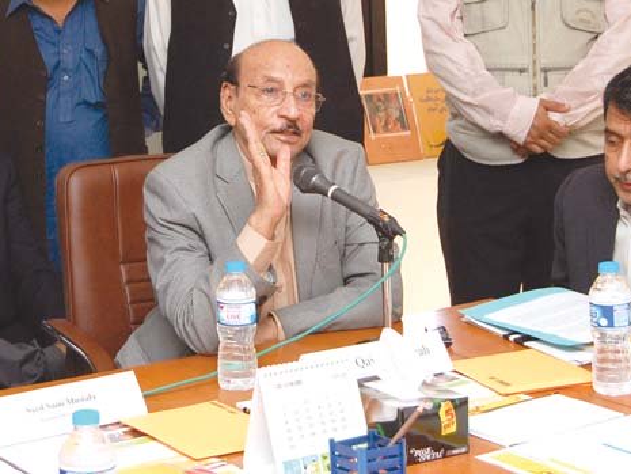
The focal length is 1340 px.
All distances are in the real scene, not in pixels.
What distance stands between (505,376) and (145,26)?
1.89m

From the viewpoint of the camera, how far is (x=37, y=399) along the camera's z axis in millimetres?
2179

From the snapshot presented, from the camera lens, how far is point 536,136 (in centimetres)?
374

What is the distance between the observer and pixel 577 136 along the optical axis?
3820mm

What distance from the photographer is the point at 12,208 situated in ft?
12.1

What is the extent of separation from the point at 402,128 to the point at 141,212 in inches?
90.5

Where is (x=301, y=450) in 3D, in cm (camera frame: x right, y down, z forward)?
(-2, 31, 192)

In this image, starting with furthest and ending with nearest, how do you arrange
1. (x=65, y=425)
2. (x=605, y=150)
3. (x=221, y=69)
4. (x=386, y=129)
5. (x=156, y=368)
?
(x=386, y=129) → (x=221, y=69) → (x=605, y=150) → (x=156, y=368) → (x=65, y=425)

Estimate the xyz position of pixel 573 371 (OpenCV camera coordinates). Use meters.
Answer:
(0.47, 0.24, 2.44)

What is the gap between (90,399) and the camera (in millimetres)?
2227

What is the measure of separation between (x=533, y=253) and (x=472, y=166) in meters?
0.31

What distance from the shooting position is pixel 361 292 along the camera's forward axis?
113 inches

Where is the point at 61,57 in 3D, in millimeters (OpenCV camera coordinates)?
(-723, -511, 3787)

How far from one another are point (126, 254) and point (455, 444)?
1393 mm

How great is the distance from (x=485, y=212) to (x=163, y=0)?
43.7 inches

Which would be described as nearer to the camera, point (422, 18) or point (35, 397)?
point (35, 397)

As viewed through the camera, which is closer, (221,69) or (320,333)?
(320,333)

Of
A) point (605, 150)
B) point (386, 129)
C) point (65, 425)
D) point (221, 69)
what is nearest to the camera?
point (65, 425)

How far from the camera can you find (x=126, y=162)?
3.27 m

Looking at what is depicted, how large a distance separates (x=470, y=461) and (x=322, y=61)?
2.05 metres

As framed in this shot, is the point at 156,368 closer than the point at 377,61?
Yes

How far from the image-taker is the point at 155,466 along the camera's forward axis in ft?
6.55

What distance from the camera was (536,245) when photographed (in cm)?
394
